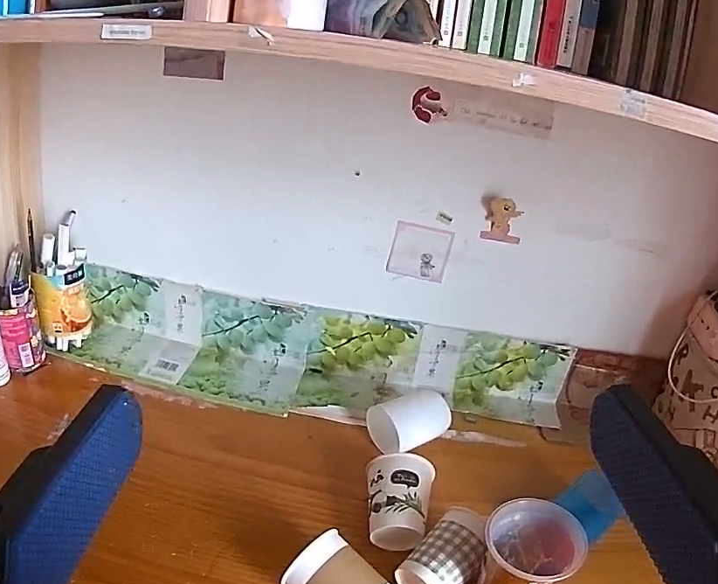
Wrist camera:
Operator: Quick one: depth of the point at (479, 493)?
(A) 6.3 inches
(B) 23.0 inches
(C) 12.0 inches
Robot: B
Operator: How far away does the point at (147, 27) sit from the point where this was shot?
(A) 3.4 inches
(B) 11.6 inches
(C) 6.3 inches
Robot: B
Operator: Is the point at (217, 363) more than 17 inches from where the picture was taken?
(A) No
(B) Yes
Robot: B
Operator: The point at (699, 299) is how far from the camera?
(A) 24.9 inches
(B) 44.1 inches
(C) 78.1 inches
(D) 14.0 inches
Robot: A
Operator: Pick the nearer of the point at (553, 296) and the point at (519, 17).
(A) the point at (519, 17)
(B) the point at (553, 296)
Robot: A
Operator: Depth estimate for the point at (175, 52), please.
(A) 13.3 inches
(B) 23.0 inches
Robot: B
Operator: Can you estimate how far the point at (217, 363) is from the point at (699, 299)?
(A) 43.0 inches
(B) 26.7 inches
(C) 16.6 inches
(D) 69.1 inches
Robot: B
